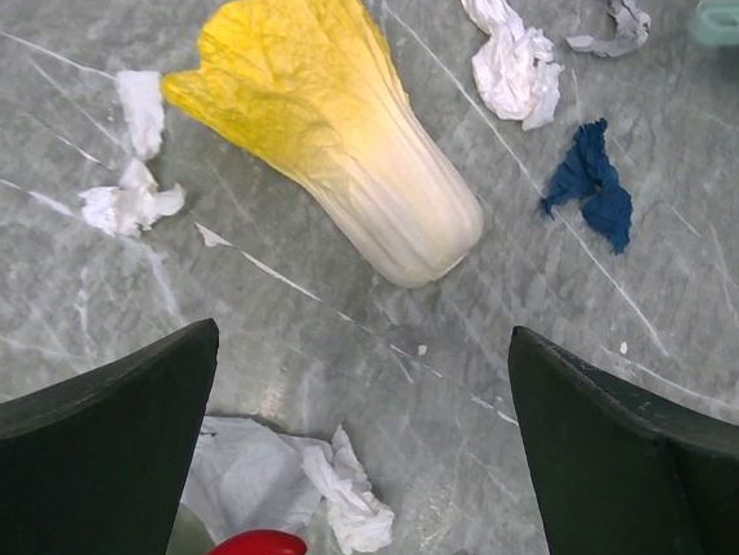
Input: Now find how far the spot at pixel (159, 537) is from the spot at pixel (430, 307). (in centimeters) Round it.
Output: Around 25 centimeters.
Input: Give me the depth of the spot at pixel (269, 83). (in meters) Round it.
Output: 0.27 meters, roughly.
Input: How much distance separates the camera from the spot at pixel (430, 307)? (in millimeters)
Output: Maybe 345 millimeters.
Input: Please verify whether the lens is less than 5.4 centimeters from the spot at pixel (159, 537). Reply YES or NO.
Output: NO
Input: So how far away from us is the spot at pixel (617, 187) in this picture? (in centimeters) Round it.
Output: Estimated at 35 centimeters.
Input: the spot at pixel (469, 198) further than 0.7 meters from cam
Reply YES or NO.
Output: NO
